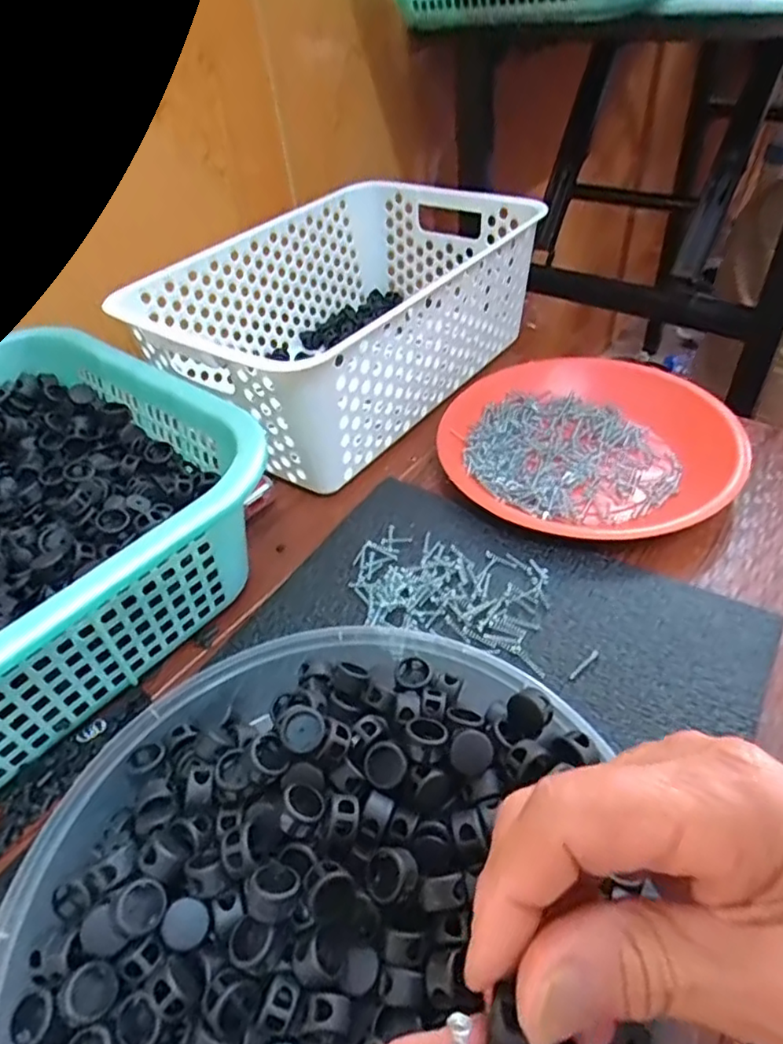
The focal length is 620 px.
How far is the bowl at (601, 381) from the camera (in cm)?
42.0
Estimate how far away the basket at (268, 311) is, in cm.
49.9
